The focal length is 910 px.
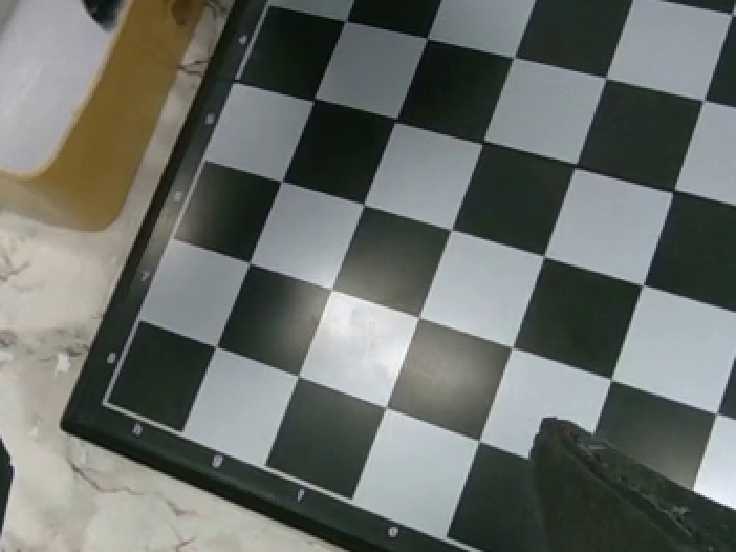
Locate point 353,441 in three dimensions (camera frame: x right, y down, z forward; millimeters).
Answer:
(-5, 54, 295)

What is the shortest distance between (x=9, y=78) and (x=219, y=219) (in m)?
0.127

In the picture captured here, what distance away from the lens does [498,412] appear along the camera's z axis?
0.951 ft

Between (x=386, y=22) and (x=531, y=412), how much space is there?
14.9 cm

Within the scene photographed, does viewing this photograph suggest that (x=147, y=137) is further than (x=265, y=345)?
Yes

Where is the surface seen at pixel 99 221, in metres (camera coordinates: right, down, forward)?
(-0.104, -0.021, 0.347)

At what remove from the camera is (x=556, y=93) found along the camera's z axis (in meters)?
0.316

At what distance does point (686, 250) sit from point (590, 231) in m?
0.030

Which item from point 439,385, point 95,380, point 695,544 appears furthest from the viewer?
point 95,380

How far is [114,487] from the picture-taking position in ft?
1.059

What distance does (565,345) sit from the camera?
292 millimetres

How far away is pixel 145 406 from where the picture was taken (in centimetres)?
31.2

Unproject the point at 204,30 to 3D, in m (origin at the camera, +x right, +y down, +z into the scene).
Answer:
(-0.067, -0.099, 0.368)

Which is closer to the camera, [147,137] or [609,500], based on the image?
[609,500]

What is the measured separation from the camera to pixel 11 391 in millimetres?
341

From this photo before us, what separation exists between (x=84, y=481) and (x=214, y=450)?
60 millimetres

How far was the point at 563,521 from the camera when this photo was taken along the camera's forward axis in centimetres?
13.3

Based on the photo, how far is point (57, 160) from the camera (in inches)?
12.06

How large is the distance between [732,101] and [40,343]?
0.853 feet

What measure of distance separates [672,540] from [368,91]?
0.254 m

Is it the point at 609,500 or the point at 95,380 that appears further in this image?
the point at 95,380

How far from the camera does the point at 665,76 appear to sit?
1.019 ft

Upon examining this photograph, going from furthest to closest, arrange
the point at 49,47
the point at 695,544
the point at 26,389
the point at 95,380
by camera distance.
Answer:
the point at 49,47 > the point at 26,389 > the point at 95,380 > the point at 695,544
